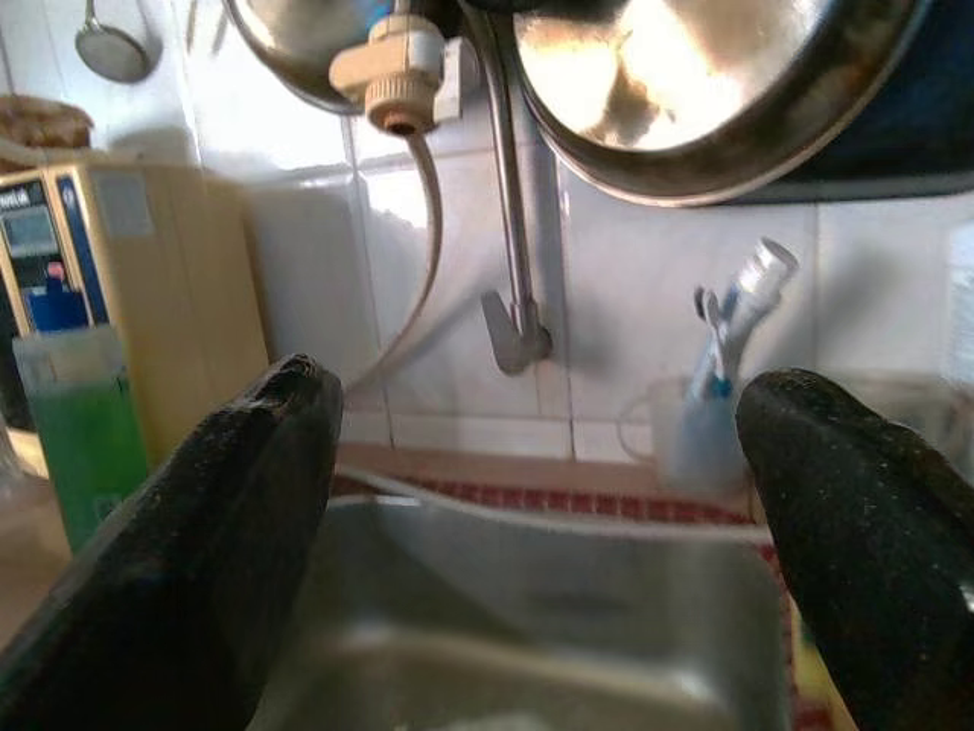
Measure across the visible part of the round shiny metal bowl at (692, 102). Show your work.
Real size ≈ 21.1 cm
Edges: (528, 102), (866, 102)
Apparent size = 866 − 528 = 338 px
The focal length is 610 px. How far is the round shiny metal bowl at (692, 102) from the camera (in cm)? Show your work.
Distance from the camera = focal length × real size ÷ apparent size = 610 × 21.1 ÷ 338 = 38.1 cm
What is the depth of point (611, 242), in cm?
48.3
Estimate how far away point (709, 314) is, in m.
0.382
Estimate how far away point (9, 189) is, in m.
0.470
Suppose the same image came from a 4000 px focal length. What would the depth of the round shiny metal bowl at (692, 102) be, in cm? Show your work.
Distance from the camera = focal length × real size ÷ apparent size = 4000 × 21.1 ÷ 338 = 249.7 cm
